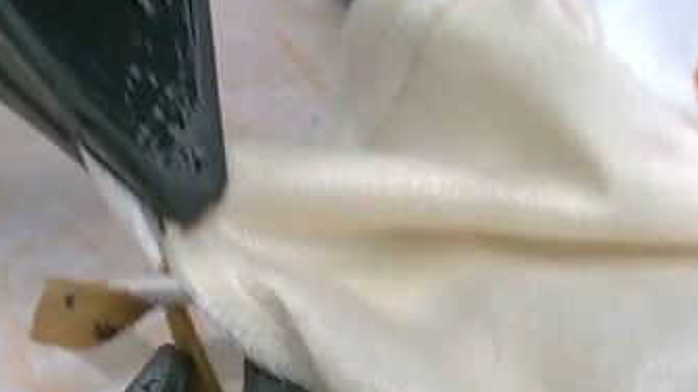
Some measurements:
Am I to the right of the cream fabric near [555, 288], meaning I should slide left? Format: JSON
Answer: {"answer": false}
